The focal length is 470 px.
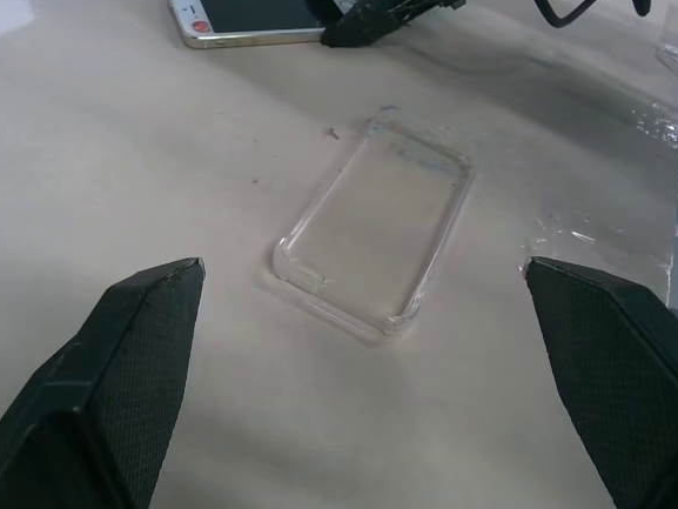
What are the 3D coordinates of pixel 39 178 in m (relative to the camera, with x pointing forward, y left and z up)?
(0.177, 0.117, 0.030)

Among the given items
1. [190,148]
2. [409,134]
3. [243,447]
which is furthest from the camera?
[409,134]

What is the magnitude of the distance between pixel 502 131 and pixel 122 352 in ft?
0.813

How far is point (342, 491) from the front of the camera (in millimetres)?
133

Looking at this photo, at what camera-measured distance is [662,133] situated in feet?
0.972

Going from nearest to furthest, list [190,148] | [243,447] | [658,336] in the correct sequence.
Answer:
[658,336] → [243,447] → [190,148]

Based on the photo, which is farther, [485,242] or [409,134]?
[409,134]

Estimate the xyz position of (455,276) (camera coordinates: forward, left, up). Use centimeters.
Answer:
(19.2, -4.8, -0.9)

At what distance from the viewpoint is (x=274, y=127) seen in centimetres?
22.6

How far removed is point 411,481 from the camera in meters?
0.138

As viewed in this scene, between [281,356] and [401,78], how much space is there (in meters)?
0.191

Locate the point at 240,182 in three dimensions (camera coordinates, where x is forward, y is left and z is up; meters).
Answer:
(0.199, 0.042, 0.031)

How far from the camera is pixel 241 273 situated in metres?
0.172

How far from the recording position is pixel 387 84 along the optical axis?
0.878ft

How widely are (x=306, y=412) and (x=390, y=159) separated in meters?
0.133

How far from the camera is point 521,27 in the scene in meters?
0.342

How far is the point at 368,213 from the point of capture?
0.671ft

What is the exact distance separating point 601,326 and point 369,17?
0.829 ft

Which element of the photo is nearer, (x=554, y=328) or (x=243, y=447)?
(x=554, y=328)

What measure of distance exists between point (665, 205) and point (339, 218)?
0.606ft

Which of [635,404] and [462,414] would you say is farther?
[462,414]

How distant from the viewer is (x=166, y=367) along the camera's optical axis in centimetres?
7.8

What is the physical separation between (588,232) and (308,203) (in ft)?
0.450
